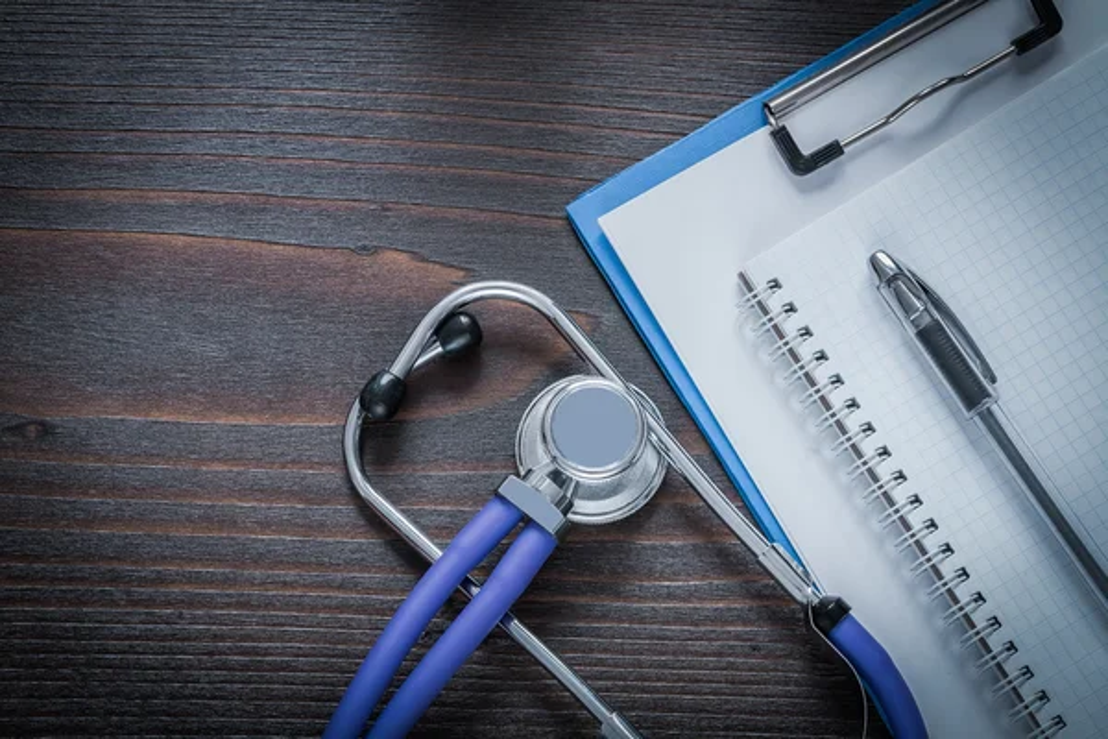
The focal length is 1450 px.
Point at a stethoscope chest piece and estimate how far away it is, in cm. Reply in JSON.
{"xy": [593, 446], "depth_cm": 39.9}
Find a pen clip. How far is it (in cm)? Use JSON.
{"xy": [955, 326], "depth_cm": 42.0}
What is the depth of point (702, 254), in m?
0.434
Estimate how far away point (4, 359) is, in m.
0.435
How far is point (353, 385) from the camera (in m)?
0.432
